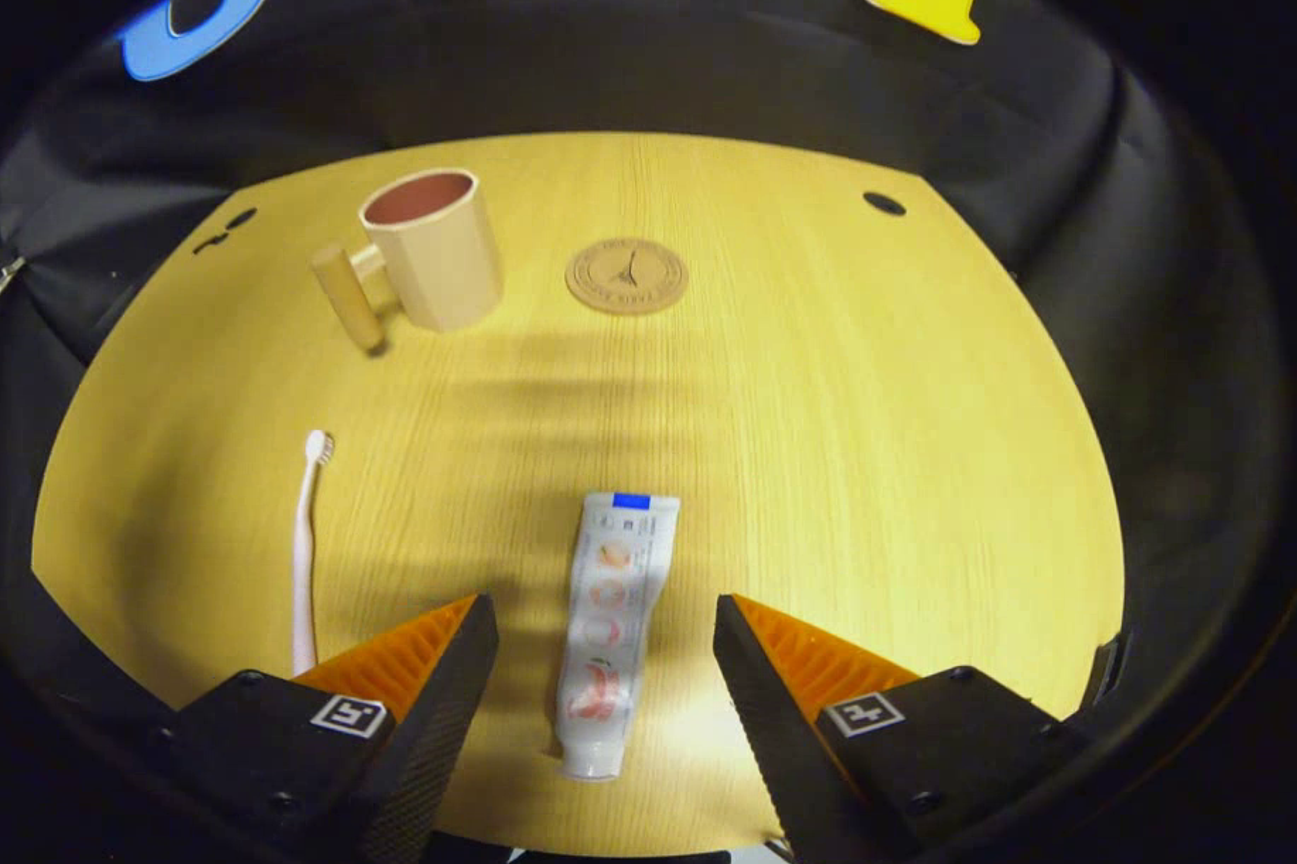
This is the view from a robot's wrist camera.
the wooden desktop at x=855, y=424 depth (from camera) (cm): 26.6
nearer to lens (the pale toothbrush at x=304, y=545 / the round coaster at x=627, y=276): pale toothbrush
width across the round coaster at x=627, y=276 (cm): 9.6
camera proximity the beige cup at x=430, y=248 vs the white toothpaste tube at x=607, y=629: white toothpaste tube
